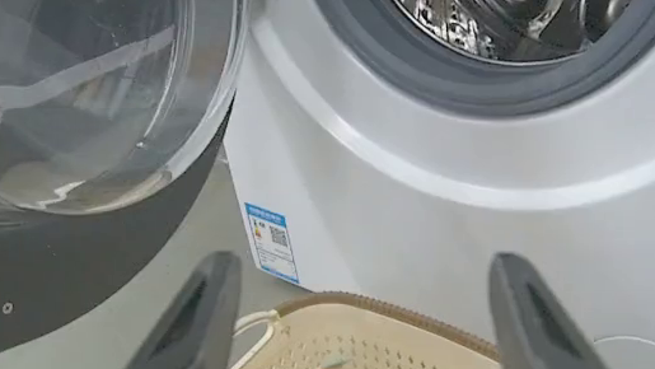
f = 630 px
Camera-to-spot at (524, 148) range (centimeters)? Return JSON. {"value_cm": 52.3}
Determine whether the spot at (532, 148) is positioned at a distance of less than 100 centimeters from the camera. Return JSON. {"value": true}
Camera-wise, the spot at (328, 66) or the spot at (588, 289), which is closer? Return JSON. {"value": "spot at (588, 289)"}
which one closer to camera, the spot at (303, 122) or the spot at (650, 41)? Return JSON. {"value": "spot at (650, 41)"}
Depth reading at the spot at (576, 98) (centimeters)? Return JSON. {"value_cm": 48.2}
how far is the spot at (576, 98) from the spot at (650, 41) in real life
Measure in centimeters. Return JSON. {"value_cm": 7.0}
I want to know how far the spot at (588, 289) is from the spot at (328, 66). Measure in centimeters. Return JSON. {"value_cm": 31.7}
